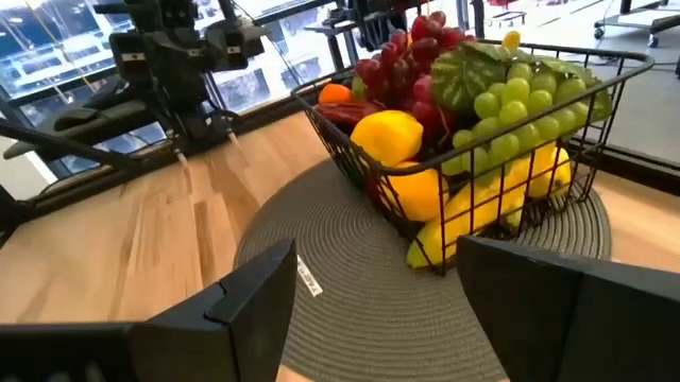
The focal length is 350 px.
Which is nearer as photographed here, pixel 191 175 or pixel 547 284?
pixel 547 284

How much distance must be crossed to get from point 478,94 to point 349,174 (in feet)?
0.690

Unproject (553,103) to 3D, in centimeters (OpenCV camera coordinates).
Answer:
(14.8, -6.3, 24.5)

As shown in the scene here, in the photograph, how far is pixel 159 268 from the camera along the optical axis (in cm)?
40.2

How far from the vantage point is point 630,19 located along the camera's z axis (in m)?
3.022

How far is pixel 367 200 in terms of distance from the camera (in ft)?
1.347

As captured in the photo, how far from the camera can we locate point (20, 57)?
2.770m

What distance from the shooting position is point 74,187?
26.37 inches

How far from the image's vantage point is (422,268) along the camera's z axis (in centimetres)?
30.3

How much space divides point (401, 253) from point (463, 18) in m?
3.802

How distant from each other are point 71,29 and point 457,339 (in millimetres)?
3786

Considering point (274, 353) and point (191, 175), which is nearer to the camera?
point (274, 353)

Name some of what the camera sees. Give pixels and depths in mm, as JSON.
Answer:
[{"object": "lemon", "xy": [388, 138], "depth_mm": 285}, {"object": "banana", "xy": [479, 216], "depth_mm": 277}]

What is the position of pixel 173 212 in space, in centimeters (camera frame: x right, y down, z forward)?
(-25.8, 3.1, 51.0)

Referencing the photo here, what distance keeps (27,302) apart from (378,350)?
17.25 inches

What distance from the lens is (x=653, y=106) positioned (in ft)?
6.548

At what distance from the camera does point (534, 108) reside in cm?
23.6
